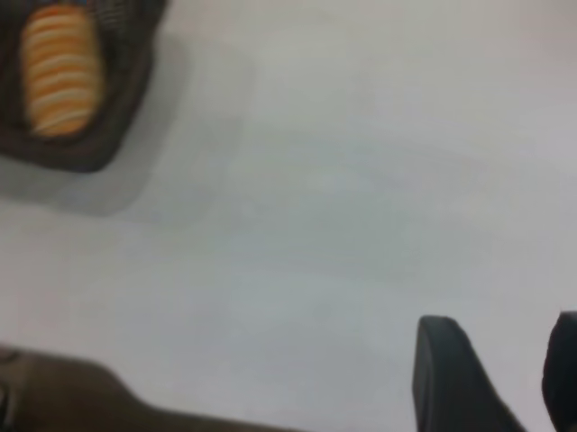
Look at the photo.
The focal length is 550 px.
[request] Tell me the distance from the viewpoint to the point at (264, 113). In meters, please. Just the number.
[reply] 0.502
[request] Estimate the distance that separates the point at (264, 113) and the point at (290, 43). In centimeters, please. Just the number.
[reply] 8.7
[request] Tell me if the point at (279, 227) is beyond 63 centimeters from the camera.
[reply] No
